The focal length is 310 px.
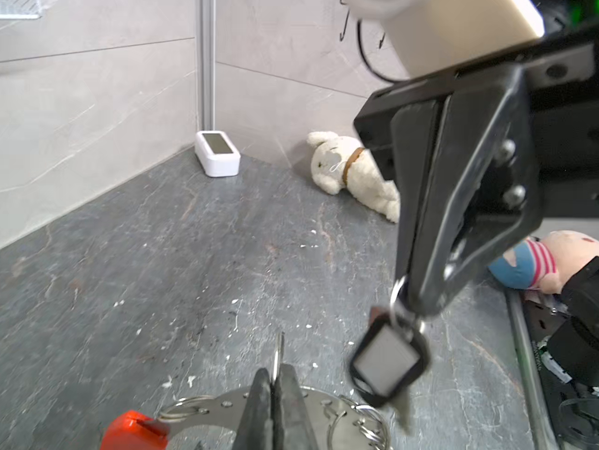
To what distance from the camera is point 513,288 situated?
545 mm

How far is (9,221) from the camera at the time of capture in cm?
44.2

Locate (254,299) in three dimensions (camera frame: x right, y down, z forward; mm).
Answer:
(-65, 96, 437)

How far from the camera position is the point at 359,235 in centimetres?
59.3

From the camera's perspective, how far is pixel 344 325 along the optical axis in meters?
0.43

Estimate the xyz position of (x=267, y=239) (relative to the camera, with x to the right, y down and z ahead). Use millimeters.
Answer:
(-58, 21, 539)

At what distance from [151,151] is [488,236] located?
696 millimetres

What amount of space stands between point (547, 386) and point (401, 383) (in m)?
0.41

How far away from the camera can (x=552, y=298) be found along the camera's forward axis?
1.761 feet

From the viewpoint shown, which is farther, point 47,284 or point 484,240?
point 47,284

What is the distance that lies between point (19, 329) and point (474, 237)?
461mm

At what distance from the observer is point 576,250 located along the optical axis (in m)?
0.51

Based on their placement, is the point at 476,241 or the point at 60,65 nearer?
the point at 476,241

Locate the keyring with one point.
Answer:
(388,362)

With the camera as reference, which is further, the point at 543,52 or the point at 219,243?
the point at 219,243

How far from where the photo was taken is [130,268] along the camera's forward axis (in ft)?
1.43

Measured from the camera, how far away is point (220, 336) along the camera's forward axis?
38.5 cm

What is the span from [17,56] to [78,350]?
37.6 cm
